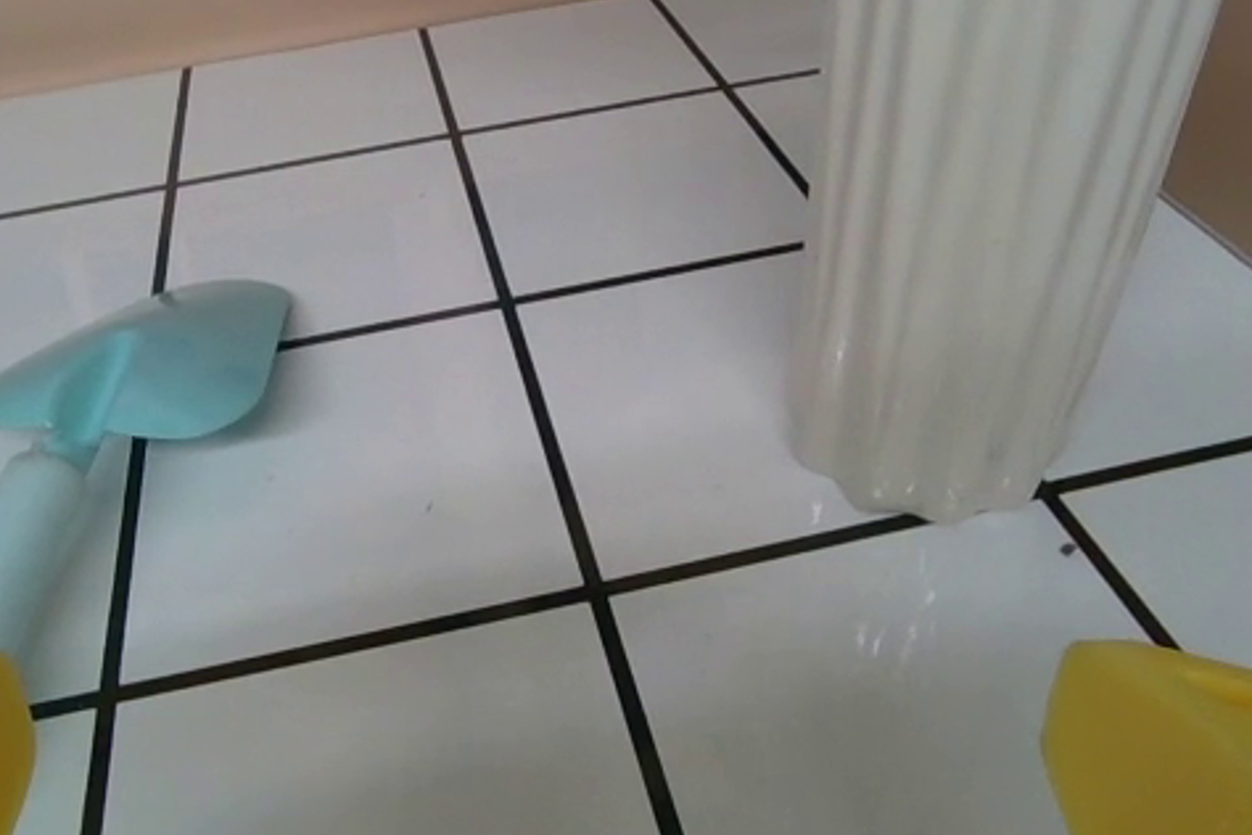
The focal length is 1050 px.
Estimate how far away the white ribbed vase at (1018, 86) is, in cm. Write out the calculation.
True size ≈ 5.6 cm
Endpoints: (825, 61), (1184, 108)
Size in pixels = √((1184 − 825)² + (108 − 61)²) = 362 px
Depth = focal length × true size / size in pixels = 1050 × 5.6 / 362 = 16.2 cm
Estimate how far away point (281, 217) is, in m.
0.338
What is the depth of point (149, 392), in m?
0.236
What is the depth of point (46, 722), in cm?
20.2
